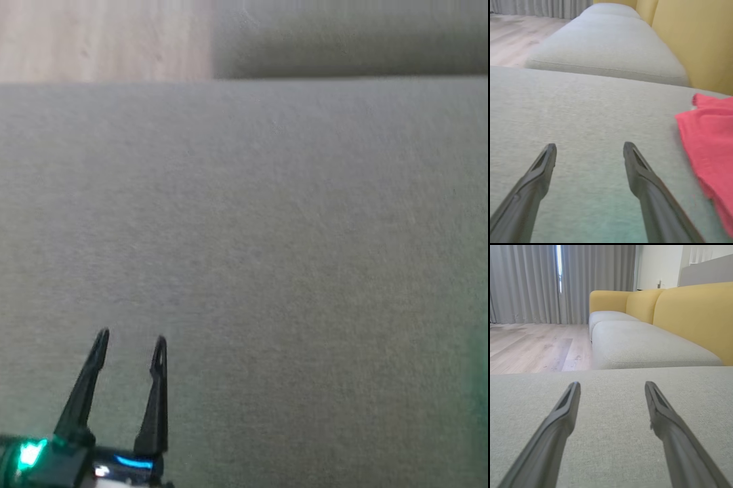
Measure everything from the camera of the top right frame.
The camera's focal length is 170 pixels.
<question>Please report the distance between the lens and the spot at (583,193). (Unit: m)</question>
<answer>0.142 meters</answer>
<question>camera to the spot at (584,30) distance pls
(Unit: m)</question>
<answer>0.781 meters</answer>
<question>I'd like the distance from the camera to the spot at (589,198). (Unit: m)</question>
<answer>0.140 meters</answer>
